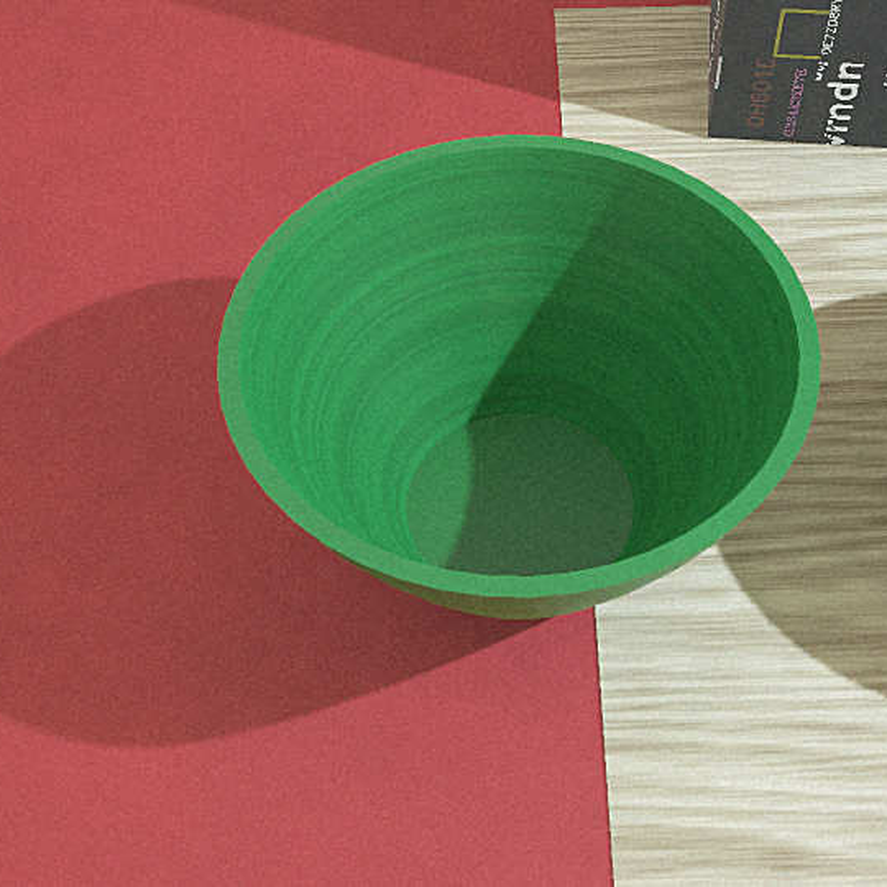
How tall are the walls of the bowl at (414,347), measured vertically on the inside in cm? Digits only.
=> 6.7
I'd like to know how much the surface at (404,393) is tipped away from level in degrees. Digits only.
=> 62
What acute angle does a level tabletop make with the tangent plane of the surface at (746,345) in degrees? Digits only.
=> 67
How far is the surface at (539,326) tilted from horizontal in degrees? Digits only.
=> 63
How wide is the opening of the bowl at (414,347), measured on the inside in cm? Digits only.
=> 12.3
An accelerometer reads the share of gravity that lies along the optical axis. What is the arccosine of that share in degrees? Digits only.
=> 36
